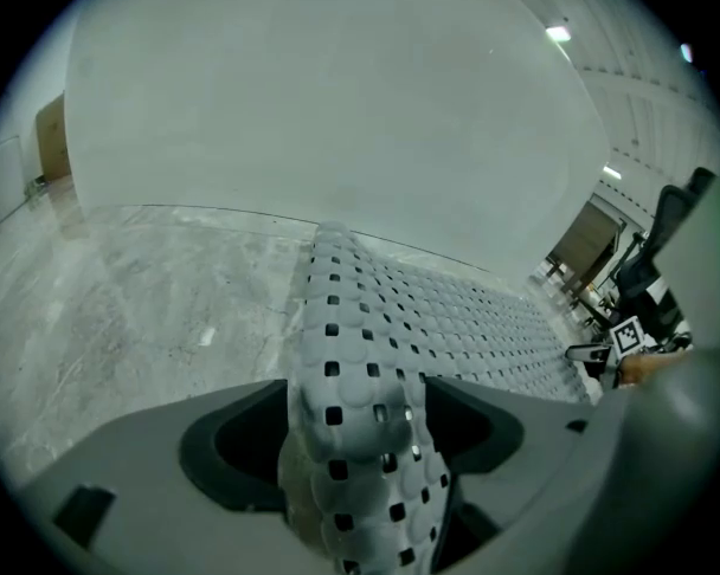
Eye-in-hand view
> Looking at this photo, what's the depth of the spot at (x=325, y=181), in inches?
10.4 in
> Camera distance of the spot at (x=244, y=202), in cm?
26.4 cm
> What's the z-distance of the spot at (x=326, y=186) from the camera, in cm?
27.0 cm
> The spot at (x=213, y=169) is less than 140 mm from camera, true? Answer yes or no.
no
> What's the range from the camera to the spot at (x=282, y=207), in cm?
28.4 cm
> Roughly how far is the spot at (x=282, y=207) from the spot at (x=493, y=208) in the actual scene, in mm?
429 mm
